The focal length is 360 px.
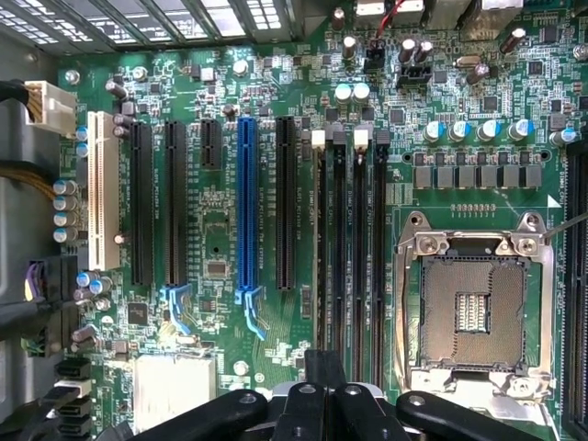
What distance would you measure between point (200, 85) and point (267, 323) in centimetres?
13.7

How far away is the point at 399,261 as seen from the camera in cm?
18.8

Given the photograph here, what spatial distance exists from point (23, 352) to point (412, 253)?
22.0 cm

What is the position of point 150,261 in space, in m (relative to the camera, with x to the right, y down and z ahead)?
(-0.081, 0.021, 0.203)

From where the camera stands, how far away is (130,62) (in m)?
0.205

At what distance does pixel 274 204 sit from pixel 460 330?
117 millimetres

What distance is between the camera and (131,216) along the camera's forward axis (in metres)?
0.196

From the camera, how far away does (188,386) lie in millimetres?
198

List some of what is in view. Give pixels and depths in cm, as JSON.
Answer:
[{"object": "glossy green circuit-board motherboard", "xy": [230, 266], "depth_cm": 20.1}]

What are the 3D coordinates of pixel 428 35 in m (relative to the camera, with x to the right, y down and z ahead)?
(0.070, -0.097, 0.184)

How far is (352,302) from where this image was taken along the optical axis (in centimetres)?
19.0

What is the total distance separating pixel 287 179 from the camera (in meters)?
0.188

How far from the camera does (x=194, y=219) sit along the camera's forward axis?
20.3 cm

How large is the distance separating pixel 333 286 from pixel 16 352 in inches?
6.96

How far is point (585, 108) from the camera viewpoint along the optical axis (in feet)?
0.575

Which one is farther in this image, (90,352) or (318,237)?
(90,352)

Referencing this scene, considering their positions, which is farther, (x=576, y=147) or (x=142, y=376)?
(x=142, y=376)
